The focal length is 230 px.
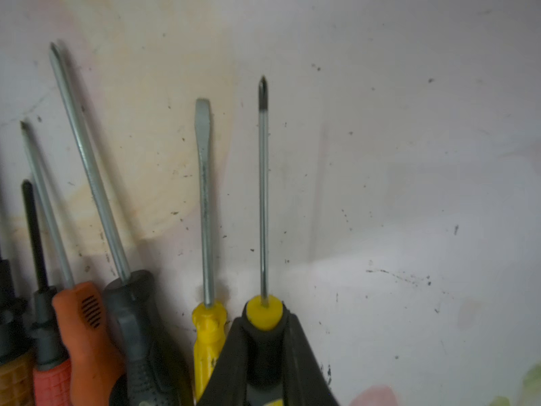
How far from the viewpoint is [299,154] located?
0.367 feet

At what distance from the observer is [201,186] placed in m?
0.109

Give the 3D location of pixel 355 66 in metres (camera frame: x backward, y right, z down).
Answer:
(-0.107, 0.039, -0.060)

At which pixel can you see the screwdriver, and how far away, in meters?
[262, 196], 0.113 meters

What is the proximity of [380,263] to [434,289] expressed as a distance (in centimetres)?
3.6

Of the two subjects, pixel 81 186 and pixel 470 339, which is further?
pixel 470 339

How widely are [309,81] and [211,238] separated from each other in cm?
8.5

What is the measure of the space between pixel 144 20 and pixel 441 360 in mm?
229

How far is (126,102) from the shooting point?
10.0cm

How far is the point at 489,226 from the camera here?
0.422ft

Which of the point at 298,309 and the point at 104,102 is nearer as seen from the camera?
the point at 104,102

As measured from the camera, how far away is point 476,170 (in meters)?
0.122

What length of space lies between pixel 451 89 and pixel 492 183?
0.052 m

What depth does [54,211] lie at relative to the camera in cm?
10.5

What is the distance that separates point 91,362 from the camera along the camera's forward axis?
10.1 cm

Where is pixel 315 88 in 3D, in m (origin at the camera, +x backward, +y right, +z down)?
(-0.107, 0.021, -0.050)

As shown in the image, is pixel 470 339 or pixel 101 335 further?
pixel 470 339

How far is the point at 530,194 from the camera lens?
12.8 centimetres
